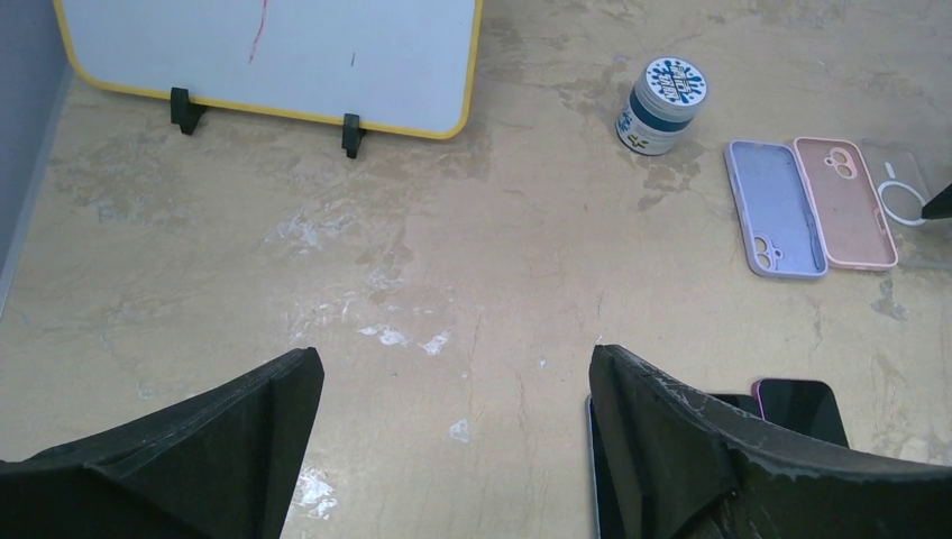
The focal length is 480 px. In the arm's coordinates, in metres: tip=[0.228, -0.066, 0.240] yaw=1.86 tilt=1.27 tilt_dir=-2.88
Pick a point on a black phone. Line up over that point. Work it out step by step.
Black phone: pixel (798, 401)
Spot straight below the gripper: (440, 439)
Error right in the image ≈ 0.293 m
Error up in the image ≈ 0.034 m
Image right, in the arm's axes = (cos(yaw), sin(yaw)) = (cos(1.86), sin(1.86)) = (-0.285, 0.958)
Image up, in the arm's axes = (-sin(yaw), cos(yaw)) = (-0.958, -0.285)
Move = error right × image right + error up × image up = 0.293 × (-0.285, 0.958) + 0.034 × (-0.958, -0.285) = (-0.116, 0.271) m
New position = tip + move = (0.228, -0.066) + (-0.116, 0.271) = (0.112, 0.205) m
Length of the move = √((-0.116)² + 0.271²) = 0.295 m
Lined up already (within 0.02 m)? 0.295 ≥ 0.02, so no
